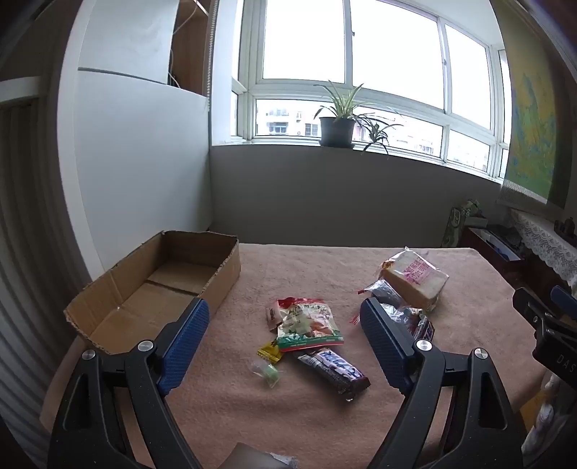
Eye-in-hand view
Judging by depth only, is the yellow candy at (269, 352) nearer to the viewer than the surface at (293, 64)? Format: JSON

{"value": true}

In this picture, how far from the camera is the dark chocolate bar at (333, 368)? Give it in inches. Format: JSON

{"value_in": 7.7}

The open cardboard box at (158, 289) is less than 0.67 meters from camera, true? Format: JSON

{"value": true}

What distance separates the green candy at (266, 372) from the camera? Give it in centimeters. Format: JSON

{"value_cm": 20.3}

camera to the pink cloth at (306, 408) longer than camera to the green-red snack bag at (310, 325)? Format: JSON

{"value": false}

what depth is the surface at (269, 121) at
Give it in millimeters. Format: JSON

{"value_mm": 1435}

